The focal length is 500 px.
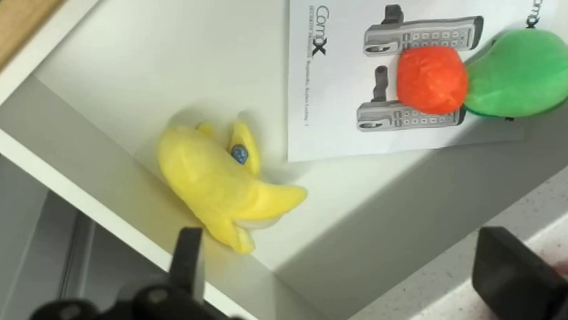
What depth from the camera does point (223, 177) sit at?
0.37 meters

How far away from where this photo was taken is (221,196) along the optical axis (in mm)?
375

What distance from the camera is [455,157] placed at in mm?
459

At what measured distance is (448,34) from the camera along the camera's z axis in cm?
40.1

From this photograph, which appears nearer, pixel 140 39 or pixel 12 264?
pixel 140 39

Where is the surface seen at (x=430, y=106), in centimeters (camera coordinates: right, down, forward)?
(10.5, -3.9, 37.8)

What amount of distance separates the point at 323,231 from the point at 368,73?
15.7 centimetres

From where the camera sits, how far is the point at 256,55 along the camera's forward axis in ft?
1.25

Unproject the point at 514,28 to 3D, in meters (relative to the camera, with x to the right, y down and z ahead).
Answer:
(0.177, -0.101, 0.412)

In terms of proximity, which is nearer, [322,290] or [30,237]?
[30,237]

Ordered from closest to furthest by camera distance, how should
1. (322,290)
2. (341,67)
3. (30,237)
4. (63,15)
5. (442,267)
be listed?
(63,15)
(442,267)
(341,67)
(30,237)
(322,290)

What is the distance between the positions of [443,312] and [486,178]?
0.18 metres

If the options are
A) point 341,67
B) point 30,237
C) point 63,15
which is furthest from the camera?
point 30,237

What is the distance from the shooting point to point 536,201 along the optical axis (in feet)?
1.10

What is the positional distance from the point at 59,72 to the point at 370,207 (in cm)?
28.8

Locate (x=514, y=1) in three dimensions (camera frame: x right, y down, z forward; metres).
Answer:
(0.172, -0.119, 0.401)

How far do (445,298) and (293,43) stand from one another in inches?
8.07

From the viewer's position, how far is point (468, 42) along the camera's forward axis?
1.338ft

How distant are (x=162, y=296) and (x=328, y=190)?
13.69 inches

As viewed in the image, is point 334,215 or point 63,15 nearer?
point 63,15

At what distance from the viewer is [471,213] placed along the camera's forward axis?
48.6cm

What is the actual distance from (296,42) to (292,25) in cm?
1.3

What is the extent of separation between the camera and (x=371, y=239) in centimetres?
48.5
